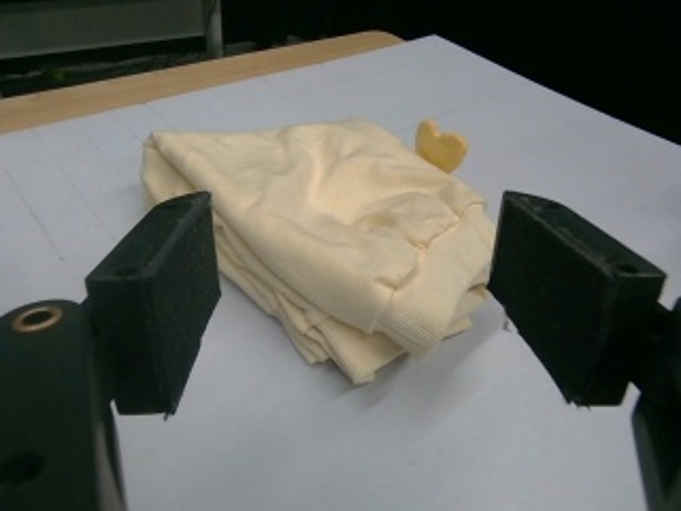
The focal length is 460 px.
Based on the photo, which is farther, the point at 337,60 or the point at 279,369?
the point at 337,60

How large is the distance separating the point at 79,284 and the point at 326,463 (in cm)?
16.0

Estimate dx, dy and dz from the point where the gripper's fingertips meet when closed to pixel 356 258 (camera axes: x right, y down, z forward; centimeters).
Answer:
(0.4, 0.6, 10.3)

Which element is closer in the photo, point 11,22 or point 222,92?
point 222,92

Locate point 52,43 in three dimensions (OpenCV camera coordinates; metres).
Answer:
(-0.869, -0.639, 1.367)

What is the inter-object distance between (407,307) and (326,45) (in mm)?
475

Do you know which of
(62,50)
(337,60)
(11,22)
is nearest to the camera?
(337,60)

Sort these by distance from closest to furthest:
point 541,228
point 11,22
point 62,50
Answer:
point 541,228, point 11,22, point 62,50

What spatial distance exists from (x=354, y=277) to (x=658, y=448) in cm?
14.0

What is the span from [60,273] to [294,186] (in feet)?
0.447

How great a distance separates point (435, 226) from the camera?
9.48 inches

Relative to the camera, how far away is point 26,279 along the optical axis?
24.0 cm

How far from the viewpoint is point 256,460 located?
190mm

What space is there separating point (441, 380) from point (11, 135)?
34.6 centimetres

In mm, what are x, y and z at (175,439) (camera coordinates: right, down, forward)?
(-69, 77, 192)

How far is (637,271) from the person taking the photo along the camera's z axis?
77 millimetres

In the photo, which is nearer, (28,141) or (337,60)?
(28,141)

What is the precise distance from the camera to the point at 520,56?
34.23 inches

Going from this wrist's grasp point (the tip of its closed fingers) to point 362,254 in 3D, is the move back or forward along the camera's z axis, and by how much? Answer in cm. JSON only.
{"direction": "forward", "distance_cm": 10.5}

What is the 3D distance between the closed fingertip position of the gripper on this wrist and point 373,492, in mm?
129

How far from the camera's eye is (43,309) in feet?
0.238

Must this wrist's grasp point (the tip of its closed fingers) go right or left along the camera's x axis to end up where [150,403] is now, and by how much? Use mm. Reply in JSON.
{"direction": "left", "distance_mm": 36}

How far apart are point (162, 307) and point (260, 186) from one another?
0.572ft

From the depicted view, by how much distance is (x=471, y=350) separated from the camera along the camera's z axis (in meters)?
0.247

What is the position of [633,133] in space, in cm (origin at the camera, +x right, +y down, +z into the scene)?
(30.2, -12.6, 47.9)

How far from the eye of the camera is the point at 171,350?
8.2 cm

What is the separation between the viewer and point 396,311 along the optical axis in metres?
0.201
